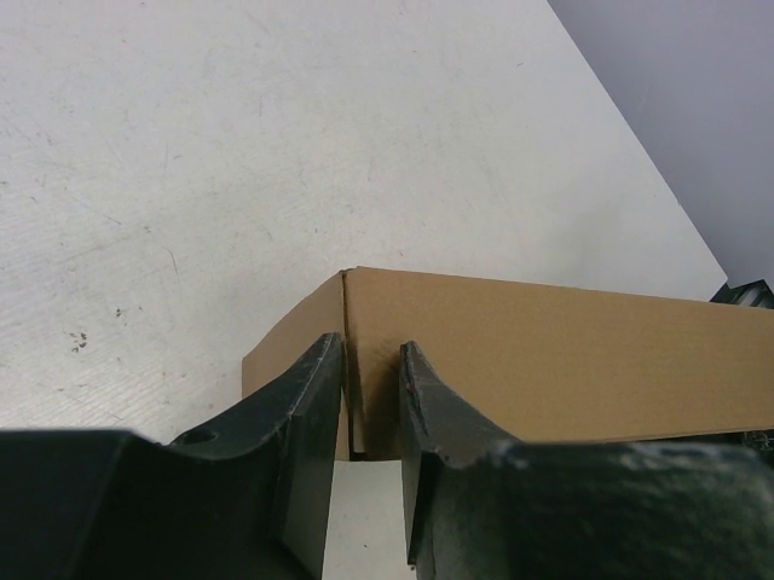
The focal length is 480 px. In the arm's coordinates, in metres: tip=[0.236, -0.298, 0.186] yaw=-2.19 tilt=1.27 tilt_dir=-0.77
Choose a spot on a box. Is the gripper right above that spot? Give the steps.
Box: at (558, 363)
Where the gripper would land: (368, 350)
Error right in the image: about 0.080 m
Error up in the image: about 0.004 m
Image right, in the arm's axes = (cos(yaw), sin(yaw)) = (cos(-2.19), sin(-2.19)) = (-0.580, -0.814)
Image up, in the arm's axes = (-sin(yaw), cos(yaw)) = (0.814, -0.580)
Move = error right * image right + error up * image up = 0.080 * (-0.580, -0.814) + 0.004 * (0.814, -0.580) = (-0.043, -0.067) m
Target = tip + move = (0.236, -0.298) + (-0.043, -0.067) = (0.193, -0.365) m
Length of the move = sqrt((-0.043)^2 + (-0.067)^2) = 0.080 m
Lined up (within 0.02 m)? 0.080 >= 0.02, so no
